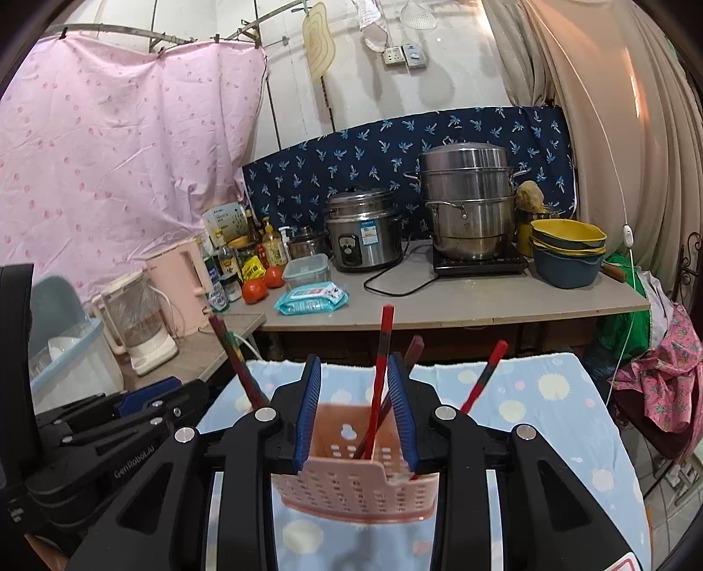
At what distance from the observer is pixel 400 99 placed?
36.63 inches

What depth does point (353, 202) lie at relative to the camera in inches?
32.36

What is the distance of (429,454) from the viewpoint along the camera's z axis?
6.4 centimetres

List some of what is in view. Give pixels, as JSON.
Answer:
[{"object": "bright red chopstick", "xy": [379, 374]}]

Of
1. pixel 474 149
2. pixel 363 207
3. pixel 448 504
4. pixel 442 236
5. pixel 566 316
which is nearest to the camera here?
pixel 448 504

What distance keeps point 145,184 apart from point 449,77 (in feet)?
4.095

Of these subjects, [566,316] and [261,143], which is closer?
[566,316]

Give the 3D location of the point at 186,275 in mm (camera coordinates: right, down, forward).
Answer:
(-447, -54, 632)

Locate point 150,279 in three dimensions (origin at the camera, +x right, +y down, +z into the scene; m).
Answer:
(-0.543, -0.042, 0.578)

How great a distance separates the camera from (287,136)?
3.667 feet

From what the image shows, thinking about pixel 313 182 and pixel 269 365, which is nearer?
pixel 269 365

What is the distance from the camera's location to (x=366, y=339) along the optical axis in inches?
29.48

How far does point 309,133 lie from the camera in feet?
3.573

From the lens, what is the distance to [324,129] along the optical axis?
1068 mm

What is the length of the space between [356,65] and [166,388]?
1328 mm

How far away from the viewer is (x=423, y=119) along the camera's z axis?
0.856 metres

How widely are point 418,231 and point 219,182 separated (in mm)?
895

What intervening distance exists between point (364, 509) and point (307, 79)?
1.459 meters
